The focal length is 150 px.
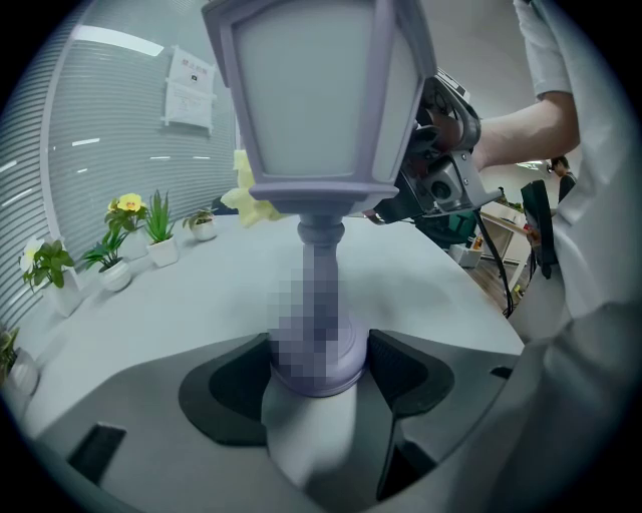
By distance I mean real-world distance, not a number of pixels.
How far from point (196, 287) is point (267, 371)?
0.16 metres

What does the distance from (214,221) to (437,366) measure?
43.4cm

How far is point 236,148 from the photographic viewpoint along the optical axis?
2.942 ft

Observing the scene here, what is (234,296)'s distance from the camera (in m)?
0.16

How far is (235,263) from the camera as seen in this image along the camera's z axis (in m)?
0.23

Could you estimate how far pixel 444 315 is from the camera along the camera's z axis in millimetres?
131

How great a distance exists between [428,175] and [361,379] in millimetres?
166

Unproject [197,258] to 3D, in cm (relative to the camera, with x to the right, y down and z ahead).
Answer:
(-23.5, 0.2, 23.9)

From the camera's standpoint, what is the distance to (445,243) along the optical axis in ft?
4.47

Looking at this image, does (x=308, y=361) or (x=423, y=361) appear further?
(x=308, y=361)

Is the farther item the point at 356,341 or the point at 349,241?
the point at 349,241

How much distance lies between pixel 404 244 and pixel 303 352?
0.976 feet

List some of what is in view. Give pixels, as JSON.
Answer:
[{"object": "lamp", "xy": [322, 100]}]

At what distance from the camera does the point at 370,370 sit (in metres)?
0.09

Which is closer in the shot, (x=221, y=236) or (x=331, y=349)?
(x=331, y=349)

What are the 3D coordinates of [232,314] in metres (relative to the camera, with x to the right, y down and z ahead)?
(-0.090, 0.058, 0.135)

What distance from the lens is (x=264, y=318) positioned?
5.27 inches

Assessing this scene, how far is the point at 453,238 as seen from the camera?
131.6cm
